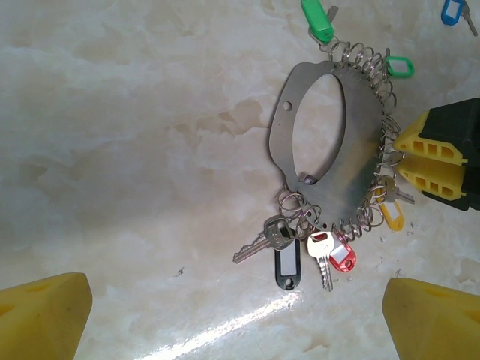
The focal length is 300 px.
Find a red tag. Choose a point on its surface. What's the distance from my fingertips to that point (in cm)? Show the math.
Where the fingertips would meet: pixel (237, 290), depth ≈ 9.4 cm
Red tag: pixel (342, 256), depth ≈ 25.6 cm
Ahead = object depth - fingertip depth = 25.6 - 9.4 = 16.2 cm
Right of the fingertips ≈ 9.3 cm
Down from the fingertips ≈ 3.1 cm
Distance = √(ahead² + right² + down²) = √(16.2² + 9.3² + 3.1²) = 18.9 cm
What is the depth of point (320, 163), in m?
0.262
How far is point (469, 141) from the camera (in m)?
0.212
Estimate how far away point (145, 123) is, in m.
0.205
